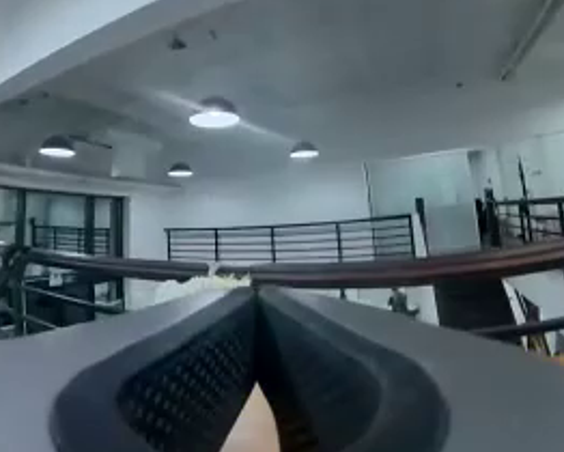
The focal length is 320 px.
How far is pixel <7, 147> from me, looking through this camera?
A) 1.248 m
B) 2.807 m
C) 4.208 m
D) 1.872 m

C

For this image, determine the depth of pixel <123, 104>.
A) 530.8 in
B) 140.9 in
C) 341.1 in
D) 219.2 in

D

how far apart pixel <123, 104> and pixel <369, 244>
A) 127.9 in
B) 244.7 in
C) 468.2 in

B

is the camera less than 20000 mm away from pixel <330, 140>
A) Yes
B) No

A

